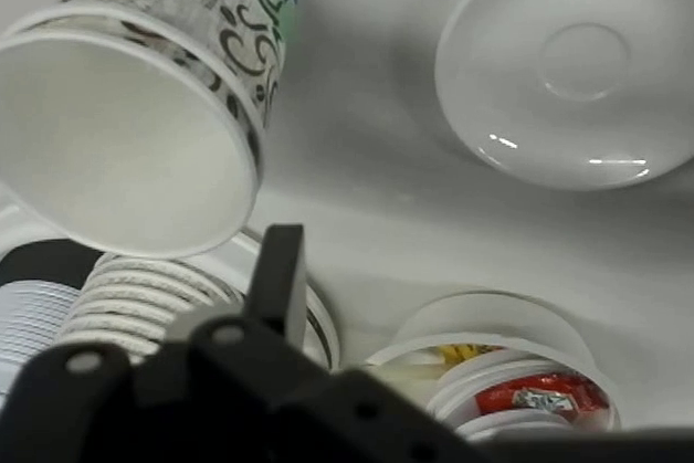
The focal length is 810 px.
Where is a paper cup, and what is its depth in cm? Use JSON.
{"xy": [125, 83], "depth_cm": 22.7}
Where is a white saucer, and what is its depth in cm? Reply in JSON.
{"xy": [596, 48], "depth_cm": 32.8}
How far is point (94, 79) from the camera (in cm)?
22.8
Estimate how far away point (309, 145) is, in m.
0.397
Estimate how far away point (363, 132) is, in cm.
38.6
